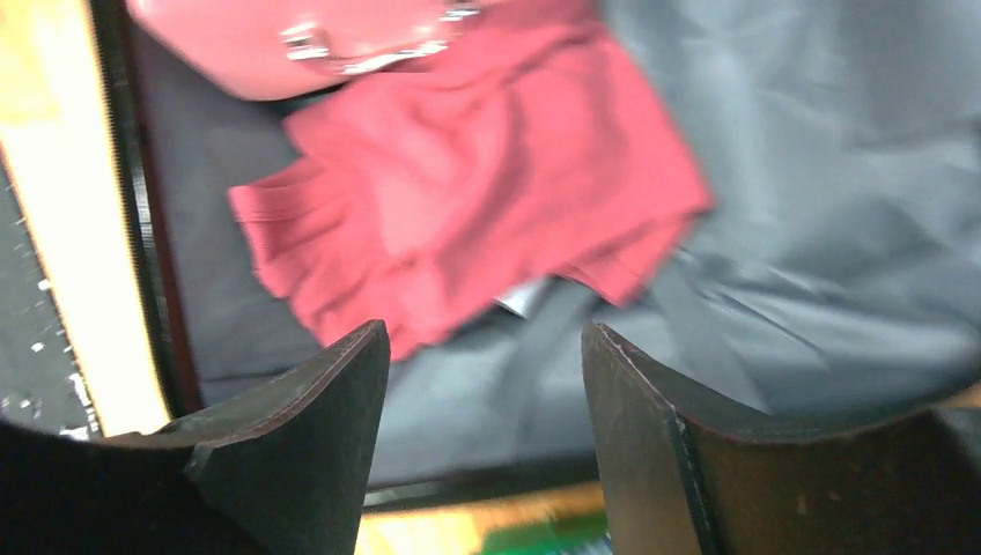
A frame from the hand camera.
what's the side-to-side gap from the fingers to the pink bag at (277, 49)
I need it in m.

left 0.100

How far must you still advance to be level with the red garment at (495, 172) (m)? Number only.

0.128

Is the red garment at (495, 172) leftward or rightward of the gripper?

right

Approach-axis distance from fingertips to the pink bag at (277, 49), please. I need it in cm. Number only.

16.4

